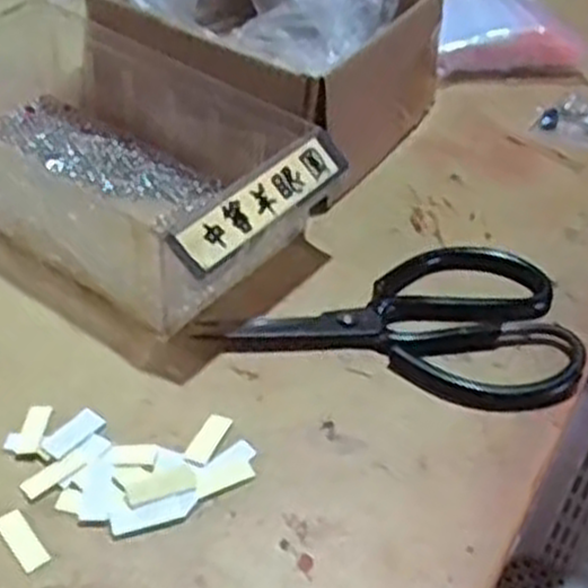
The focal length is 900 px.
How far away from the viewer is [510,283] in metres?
0.489

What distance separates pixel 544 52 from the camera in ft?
2.183

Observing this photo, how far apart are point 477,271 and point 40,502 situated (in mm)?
257

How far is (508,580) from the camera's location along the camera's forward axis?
46.76 inches

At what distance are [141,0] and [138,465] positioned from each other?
0.277m

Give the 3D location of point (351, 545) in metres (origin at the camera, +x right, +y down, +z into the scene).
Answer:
(0.023, 0.100, 0.365)

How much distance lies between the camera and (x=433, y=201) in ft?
1.785

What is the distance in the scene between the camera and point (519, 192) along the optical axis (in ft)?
1.835

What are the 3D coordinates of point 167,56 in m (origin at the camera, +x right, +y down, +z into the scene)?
(-0.072, -0.135, 0.509)

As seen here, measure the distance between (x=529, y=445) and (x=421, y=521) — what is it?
0.066 metres

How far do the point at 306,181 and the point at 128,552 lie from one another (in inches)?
7.73

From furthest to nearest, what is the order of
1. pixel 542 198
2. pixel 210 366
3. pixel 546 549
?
1. pixel 546 549
2. pixel 542 198
3. pixel 210 366

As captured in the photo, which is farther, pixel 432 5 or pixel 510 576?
pixel 510 576

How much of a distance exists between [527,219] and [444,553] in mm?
241

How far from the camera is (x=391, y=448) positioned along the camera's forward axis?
402 mm

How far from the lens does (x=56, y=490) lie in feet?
1.230

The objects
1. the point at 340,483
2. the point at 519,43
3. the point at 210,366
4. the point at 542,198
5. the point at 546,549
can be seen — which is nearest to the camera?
the point at 340,483

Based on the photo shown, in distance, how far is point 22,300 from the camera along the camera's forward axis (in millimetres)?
457

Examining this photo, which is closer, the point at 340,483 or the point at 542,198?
the point at 340,483

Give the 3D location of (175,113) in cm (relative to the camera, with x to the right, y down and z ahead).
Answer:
(-7.0, -10.7, 53.0)

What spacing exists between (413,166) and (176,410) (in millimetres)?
245

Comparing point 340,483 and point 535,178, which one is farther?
point 535,178

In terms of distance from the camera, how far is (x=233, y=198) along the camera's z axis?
1.400ft
